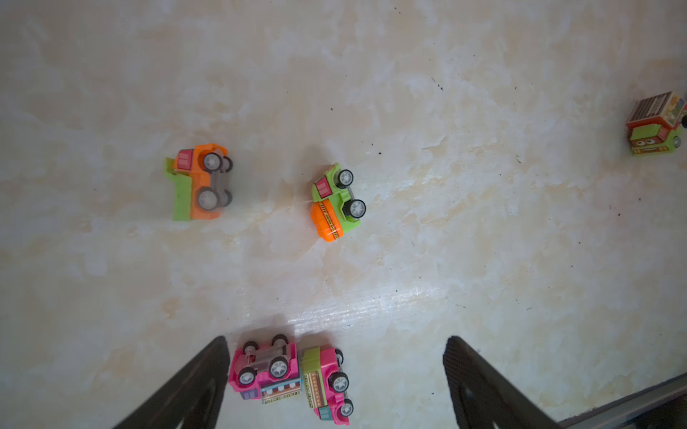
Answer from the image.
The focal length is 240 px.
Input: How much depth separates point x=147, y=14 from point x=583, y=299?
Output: 0.10 m
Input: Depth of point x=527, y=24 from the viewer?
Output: 0.23 m
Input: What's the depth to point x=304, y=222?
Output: 0.20 m
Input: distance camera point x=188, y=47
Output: 0.17 m
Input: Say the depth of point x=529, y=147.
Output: 0.24 m
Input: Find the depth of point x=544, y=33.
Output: 0.23 m
